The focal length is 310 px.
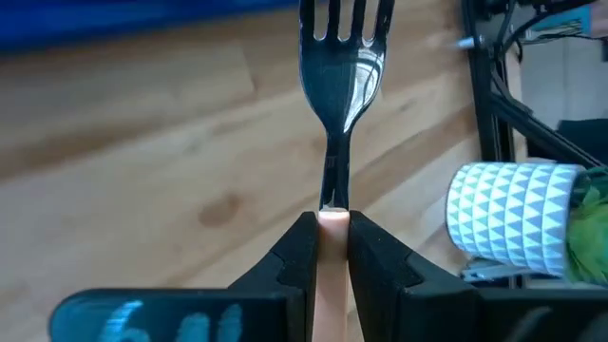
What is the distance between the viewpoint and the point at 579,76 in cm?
283.9

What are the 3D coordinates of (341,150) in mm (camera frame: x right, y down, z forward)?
(11, -7, 93)

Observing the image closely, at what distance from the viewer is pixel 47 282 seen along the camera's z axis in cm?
16.2

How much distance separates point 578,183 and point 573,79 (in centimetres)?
349.2

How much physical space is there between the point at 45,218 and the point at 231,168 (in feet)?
0.354

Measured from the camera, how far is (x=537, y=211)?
33.7 cm

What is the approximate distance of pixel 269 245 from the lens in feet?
0.810

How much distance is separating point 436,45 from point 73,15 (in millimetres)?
369

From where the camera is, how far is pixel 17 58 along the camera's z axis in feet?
0.493

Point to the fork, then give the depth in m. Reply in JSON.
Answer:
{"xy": [339, 81], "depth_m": 0.091}

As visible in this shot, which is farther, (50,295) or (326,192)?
(50,295)

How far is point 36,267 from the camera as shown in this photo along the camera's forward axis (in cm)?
15.9

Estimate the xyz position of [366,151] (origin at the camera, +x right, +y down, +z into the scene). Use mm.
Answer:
(61, -23, 312)

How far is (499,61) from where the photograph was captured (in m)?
0.429

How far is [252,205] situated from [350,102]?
161 millimetres

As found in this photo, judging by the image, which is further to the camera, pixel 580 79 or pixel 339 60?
pixel 580 79

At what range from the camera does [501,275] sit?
0.436 m

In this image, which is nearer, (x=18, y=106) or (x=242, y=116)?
(x=18, y=106)
